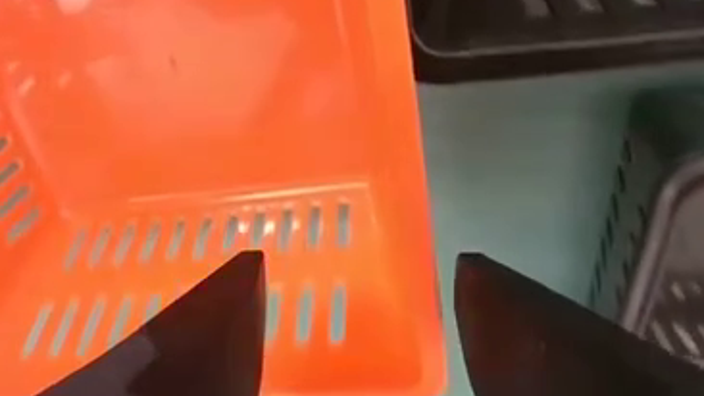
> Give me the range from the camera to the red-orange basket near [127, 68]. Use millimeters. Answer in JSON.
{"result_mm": 145}
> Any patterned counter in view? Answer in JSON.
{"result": false}
